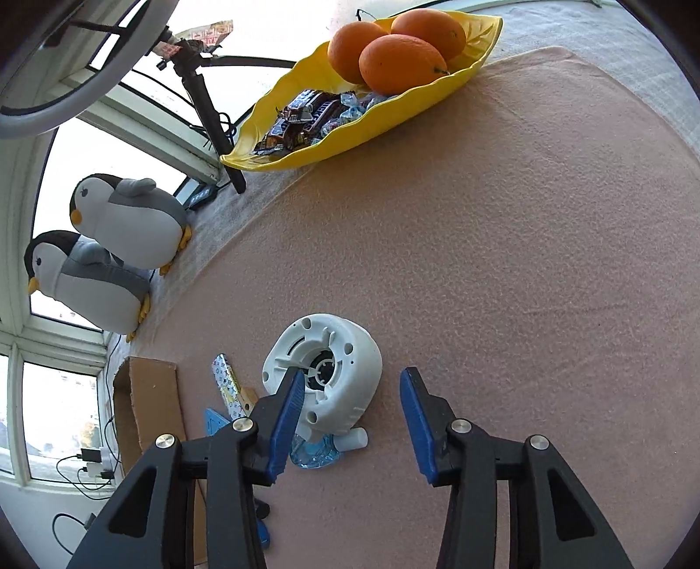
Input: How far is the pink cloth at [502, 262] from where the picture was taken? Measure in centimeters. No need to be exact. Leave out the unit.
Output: 13
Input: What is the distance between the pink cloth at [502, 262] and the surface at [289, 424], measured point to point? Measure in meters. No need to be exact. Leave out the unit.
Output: 0.13
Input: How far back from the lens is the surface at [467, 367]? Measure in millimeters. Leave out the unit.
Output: 133
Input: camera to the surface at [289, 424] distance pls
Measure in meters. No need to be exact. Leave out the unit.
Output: 0.09
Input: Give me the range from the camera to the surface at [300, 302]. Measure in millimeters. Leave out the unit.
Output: 199
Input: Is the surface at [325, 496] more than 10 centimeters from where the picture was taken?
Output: yes
